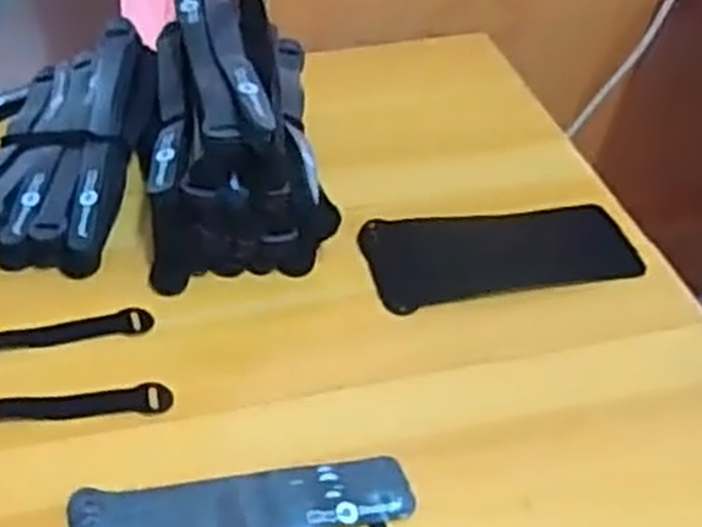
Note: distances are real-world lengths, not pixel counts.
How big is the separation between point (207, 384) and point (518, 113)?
39.5 centimetres

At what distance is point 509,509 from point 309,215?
23.9cm

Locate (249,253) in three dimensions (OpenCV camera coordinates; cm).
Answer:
(-7.3, -0.7, 66.2)

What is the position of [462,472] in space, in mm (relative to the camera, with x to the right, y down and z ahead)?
(66, 128, 576)

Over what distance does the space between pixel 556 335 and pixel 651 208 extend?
0.724 meters

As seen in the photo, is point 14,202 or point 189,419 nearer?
point 189,419

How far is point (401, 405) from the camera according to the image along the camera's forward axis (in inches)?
23.89

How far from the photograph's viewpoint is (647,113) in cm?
129.1

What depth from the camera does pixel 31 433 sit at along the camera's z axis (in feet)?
1.823

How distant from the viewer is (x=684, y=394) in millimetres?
620

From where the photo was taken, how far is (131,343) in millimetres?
624

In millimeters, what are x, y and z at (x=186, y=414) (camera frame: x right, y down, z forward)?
(-105, 97, 584)

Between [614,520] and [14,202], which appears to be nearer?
[614,520]

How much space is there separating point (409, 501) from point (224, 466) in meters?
0.112

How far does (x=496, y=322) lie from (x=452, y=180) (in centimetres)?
16.2

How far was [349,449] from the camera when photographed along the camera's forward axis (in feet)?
1.899

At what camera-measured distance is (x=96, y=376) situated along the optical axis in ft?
1.975

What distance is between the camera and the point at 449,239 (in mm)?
721

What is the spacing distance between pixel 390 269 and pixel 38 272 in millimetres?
255

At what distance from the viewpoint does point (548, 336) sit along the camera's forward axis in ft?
2.166
